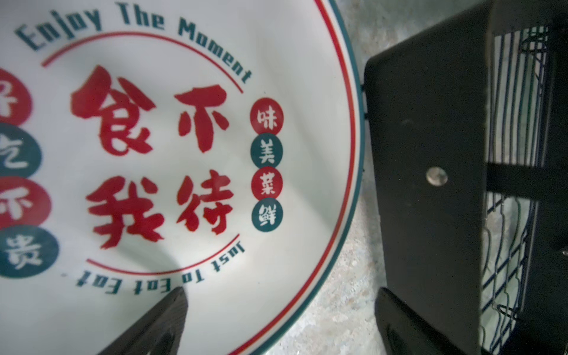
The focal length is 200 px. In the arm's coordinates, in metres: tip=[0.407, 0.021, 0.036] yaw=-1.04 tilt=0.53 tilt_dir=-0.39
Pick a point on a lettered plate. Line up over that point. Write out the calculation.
Lettered plate: at (184, 154)
Going straight down, the gripper lands at: (264, 275)
Offset right in the image ≈ -0.035 m
Offset up in the image ≈ 0.062 m
Image right, in the arm's axes = (cos(yaw), sin(yaw)) = (cos(-1.04), sin(-1.04)) = (0.506, -0.862)
Image up, in the arm's axes = (-sin(yaw), cos(yaw)) = (0.862, 0.506)
Move = offset right × image right + offset up × image up = -0.035 × (0.506, -0.862) + 0.062 × (0.862, 0.506) = (0.036, 0.062) m
New position = tip + move = (0.407, 0.021) + (0.036, 0.062) = (0.443, 0.083) m
Length of the move = √(0.036² + 0.062²) = 0.072 m
Lined up to begin with (within 0.02 m)? 0.072 ≥ 0.02, so no
